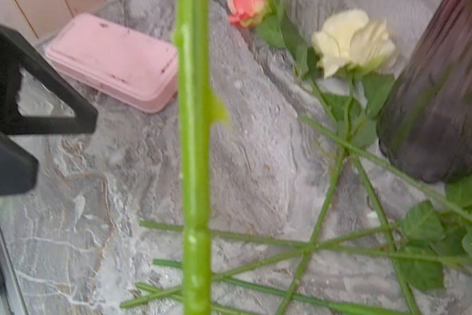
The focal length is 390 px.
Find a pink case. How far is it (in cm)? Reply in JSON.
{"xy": [115, 58], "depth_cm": 50.5}
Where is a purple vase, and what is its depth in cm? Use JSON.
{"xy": [458, 87], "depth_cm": 30.8}
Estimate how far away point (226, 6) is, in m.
0.56
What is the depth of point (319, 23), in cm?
47.4
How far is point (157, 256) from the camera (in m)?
0.40
